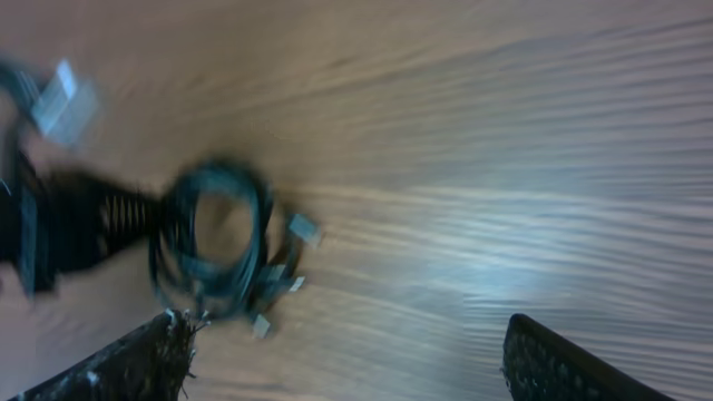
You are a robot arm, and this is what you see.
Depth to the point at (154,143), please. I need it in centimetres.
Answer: 41.3 cm
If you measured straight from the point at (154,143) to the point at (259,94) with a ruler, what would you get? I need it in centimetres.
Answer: 14.7 cm
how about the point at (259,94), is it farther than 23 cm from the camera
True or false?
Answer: true
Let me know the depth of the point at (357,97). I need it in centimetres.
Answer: 31.8 cm
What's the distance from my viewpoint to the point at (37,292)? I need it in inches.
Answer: 7.9 in
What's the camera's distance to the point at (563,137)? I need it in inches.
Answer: 9.6 in
